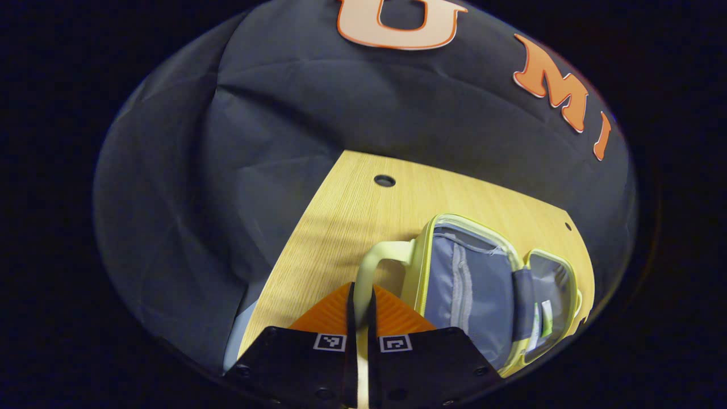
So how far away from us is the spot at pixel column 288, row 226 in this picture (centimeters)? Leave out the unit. 67.2
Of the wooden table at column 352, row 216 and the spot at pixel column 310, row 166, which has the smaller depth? wooden table at column 352, row 216
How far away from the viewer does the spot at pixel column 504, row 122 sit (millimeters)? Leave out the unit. 352
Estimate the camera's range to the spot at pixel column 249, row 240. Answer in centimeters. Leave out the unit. 62.9
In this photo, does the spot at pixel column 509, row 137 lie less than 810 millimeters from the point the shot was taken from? yes
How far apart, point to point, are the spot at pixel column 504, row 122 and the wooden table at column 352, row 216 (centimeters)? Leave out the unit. 53.0
